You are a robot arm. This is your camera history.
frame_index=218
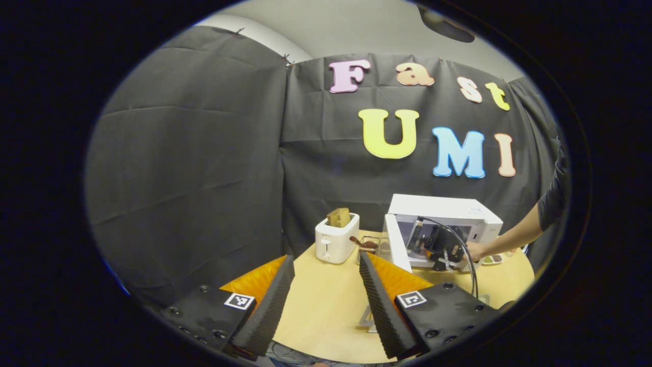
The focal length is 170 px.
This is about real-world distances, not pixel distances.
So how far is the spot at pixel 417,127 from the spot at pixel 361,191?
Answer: They're about 55.4 cm apart.
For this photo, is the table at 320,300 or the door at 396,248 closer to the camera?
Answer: Should be the door.
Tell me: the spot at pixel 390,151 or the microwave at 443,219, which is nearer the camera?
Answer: That would be the microwave at 443,219.
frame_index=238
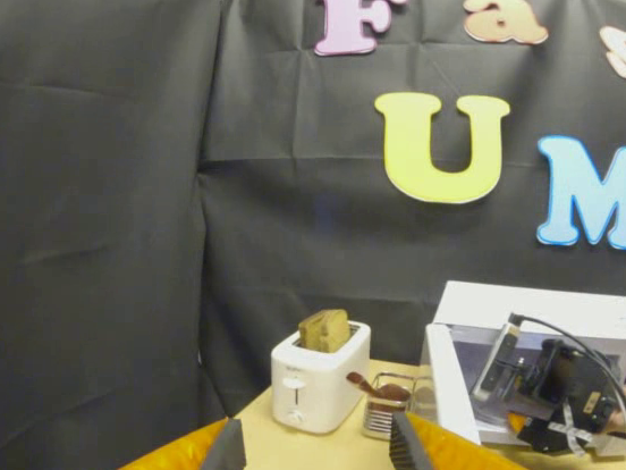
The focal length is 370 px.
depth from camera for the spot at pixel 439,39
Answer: Roughly 88.5 cm from the viewpoint.
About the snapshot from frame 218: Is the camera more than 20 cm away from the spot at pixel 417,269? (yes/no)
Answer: Yes.
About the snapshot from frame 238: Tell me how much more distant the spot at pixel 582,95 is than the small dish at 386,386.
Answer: About 18.9 cm.
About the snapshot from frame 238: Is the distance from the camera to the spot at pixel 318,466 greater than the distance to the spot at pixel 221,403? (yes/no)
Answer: No.
